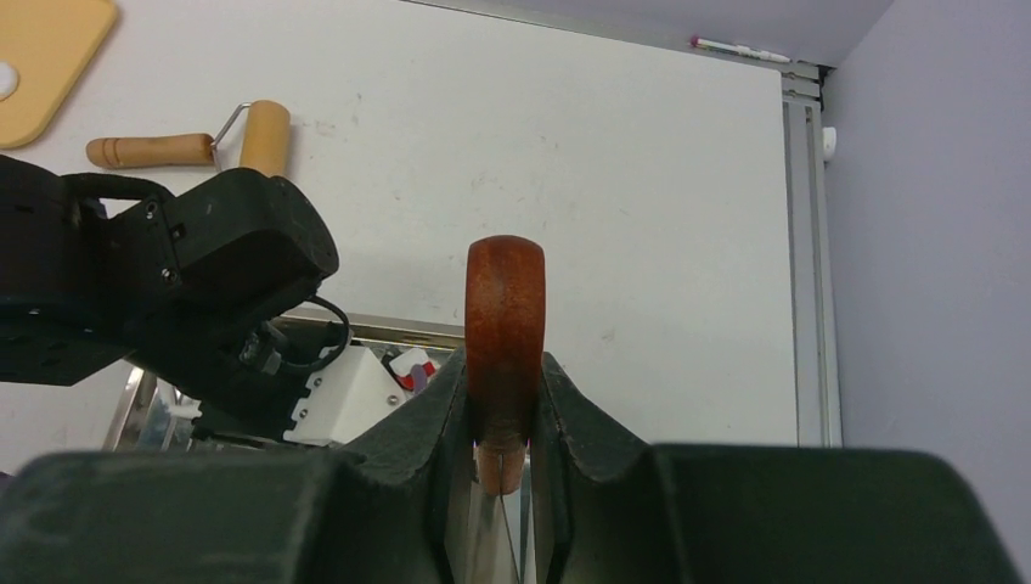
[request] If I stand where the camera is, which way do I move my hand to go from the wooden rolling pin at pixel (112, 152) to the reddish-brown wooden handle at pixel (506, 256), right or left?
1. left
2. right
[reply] 2
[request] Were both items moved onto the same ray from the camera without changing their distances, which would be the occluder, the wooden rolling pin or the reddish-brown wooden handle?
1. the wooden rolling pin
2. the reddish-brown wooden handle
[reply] 2
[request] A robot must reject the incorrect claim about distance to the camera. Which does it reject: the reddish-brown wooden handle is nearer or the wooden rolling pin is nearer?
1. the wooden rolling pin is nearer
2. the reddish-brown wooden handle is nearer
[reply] 1
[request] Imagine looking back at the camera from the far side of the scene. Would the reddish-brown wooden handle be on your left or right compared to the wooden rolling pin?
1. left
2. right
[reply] 1
